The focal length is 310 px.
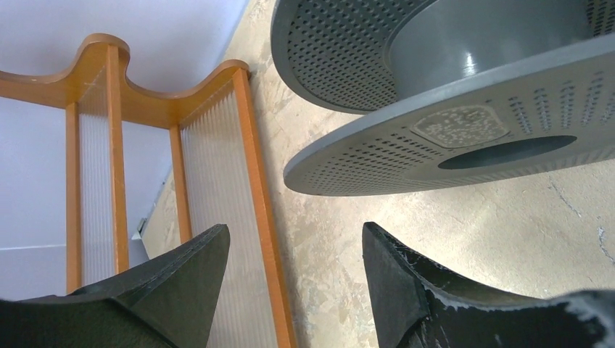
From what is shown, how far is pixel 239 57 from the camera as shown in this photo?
437mm

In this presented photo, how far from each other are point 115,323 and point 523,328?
0.234 ft

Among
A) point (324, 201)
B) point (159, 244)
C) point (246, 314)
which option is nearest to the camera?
point (324, 201)

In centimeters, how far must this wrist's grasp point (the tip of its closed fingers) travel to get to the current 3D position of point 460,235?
15.5

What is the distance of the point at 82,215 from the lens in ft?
1.141

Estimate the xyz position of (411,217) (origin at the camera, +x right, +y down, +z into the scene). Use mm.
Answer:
(85, 35, 267)

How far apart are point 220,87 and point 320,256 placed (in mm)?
264

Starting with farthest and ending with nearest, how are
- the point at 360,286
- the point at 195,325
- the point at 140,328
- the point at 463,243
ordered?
the point at 360,286, the point at 463,243, the point at 195,325, the point at 140,328

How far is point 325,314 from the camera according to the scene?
31.3 cm

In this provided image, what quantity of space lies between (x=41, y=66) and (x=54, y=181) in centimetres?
17.3

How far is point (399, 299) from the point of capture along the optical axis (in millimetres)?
91

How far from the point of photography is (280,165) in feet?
1.214

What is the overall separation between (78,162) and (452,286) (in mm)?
431

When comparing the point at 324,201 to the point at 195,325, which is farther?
the point at 324,201

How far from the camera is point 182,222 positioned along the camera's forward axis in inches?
18.06

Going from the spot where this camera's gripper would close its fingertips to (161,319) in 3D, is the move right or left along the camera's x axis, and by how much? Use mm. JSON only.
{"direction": "left", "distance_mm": 31}

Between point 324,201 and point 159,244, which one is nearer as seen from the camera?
point 324,201

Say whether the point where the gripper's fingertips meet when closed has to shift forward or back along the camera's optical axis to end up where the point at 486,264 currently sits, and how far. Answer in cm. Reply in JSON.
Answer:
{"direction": "forward", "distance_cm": 8.0}

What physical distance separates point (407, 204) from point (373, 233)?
0.151 meters

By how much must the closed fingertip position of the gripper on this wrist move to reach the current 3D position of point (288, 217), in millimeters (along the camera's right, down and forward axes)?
(-19, 21, 208)

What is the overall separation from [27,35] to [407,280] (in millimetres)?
481

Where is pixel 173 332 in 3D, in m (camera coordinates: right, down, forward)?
(-0.039, 0.044, 0.087)

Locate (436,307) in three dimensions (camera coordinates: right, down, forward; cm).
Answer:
(2.6, 2.7, 6.5)

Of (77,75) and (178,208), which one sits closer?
(77,75)

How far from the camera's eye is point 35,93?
0.352 meters

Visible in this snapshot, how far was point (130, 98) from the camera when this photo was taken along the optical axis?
0.399 m

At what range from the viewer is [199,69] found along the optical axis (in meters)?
0.495
